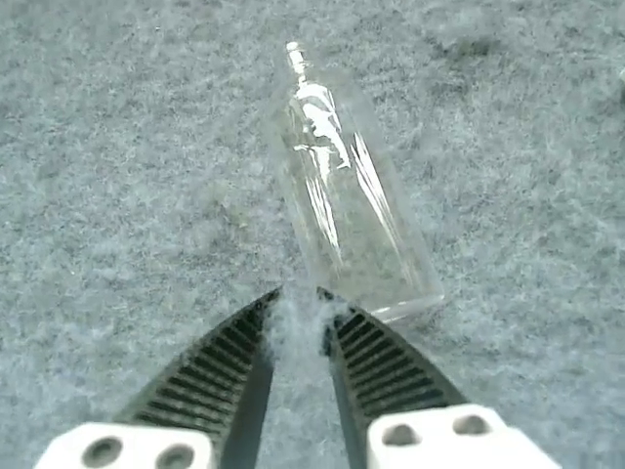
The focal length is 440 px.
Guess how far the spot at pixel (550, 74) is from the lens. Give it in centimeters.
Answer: 19.0
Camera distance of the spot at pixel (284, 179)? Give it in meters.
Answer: 0.187
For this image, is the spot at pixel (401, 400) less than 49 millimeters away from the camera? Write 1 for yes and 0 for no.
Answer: 0
